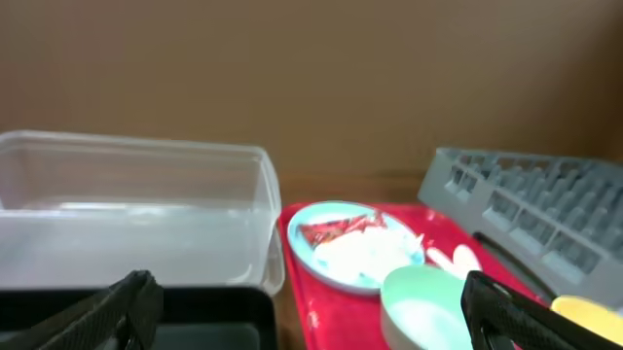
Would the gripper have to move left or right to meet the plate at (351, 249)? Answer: right
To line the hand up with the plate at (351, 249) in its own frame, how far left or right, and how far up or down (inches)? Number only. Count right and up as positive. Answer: (2, -8)
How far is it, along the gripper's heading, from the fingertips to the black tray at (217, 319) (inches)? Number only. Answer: 5
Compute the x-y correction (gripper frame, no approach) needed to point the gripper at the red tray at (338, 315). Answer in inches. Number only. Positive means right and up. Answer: (1, -8)
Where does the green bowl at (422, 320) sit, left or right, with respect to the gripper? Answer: right
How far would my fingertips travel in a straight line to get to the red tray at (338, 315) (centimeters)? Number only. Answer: 26
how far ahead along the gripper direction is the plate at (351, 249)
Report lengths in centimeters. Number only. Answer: 27
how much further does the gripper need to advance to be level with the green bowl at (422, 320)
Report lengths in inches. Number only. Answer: 6
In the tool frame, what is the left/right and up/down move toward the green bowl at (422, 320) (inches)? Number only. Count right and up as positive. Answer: (5, -8)
